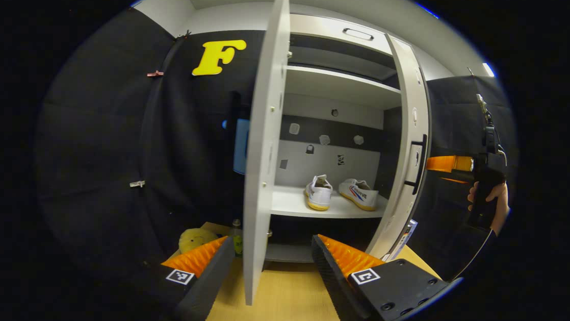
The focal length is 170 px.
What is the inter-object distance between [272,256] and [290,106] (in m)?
0.688

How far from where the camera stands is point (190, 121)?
28.18 inches

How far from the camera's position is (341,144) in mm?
699

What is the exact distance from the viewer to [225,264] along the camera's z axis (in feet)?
0.340

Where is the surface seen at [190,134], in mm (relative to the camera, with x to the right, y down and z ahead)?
(-483, -153, 727)

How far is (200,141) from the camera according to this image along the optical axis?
0.743m

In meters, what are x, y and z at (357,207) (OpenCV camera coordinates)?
(0.259, 0.186, 0.514)

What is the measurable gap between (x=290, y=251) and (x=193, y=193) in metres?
0.611

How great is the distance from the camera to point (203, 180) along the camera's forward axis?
2.541 ft

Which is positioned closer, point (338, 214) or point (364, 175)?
point (338, 214)

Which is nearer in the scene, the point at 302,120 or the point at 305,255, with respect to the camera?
the point at 305,255

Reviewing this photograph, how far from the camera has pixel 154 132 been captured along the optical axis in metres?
0.668

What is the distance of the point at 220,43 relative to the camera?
663 mm

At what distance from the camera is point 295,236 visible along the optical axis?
0.614 m

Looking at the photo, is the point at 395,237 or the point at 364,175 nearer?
the point at 395,237

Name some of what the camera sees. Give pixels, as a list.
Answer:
- small bottle (236, 237)
- cabinet (339, 32)
- yellow plush toy (196, 238)

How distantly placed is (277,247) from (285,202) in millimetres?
211

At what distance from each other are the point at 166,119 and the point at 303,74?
0.742m
